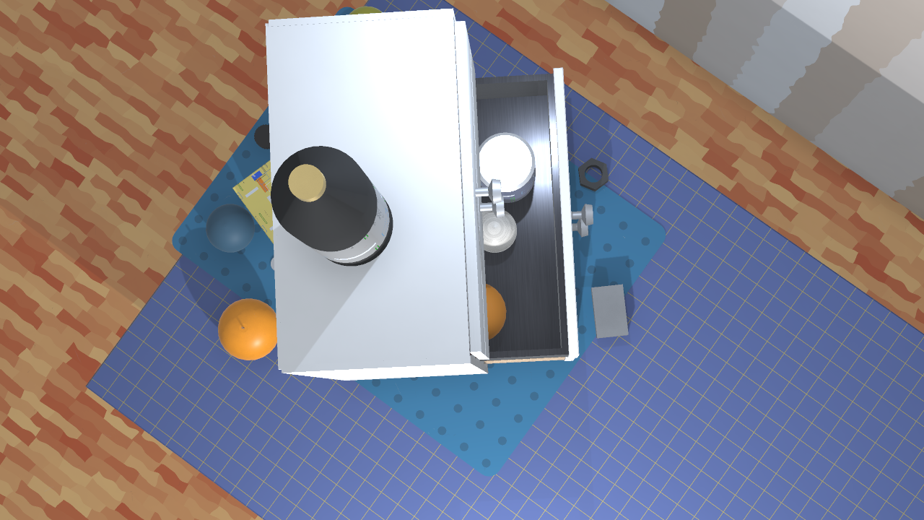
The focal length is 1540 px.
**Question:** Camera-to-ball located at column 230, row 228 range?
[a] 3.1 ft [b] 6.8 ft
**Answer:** b

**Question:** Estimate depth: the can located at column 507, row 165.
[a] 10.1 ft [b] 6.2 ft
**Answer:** b

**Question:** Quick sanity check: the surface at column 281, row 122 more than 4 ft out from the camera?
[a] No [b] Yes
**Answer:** b

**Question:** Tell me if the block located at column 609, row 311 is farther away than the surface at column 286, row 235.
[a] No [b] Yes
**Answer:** b

